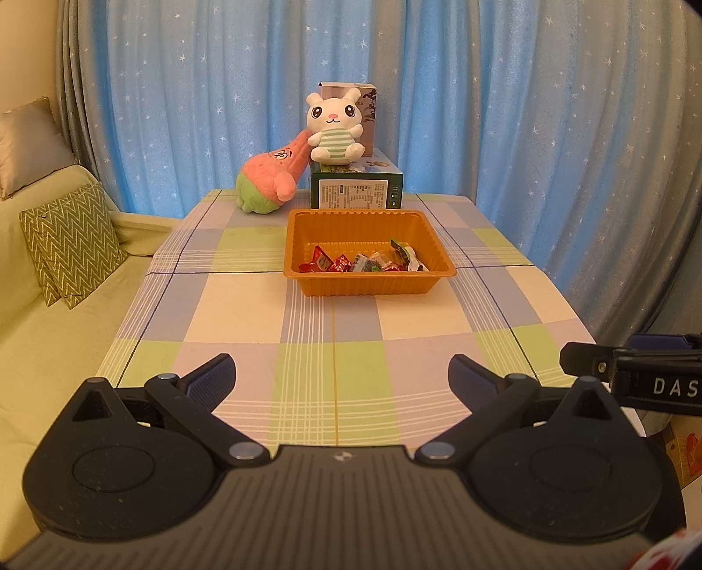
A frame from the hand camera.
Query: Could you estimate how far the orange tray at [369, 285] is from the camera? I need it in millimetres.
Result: about 522 mm
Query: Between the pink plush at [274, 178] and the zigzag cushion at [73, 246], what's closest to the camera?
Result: the pink plush
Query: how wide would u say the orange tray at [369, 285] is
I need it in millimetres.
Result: about 276 mm
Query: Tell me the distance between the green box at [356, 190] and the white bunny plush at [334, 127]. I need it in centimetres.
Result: about 14.8 cm
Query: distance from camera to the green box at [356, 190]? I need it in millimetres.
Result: about 701 mm
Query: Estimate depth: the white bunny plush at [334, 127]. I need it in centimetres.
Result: about 66.2 cm
